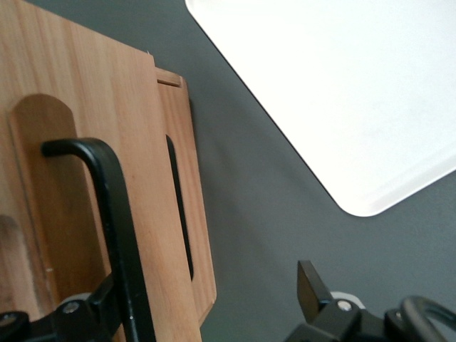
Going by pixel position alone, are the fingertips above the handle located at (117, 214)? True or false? false
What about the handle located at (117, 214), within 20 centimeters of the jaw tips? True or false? true
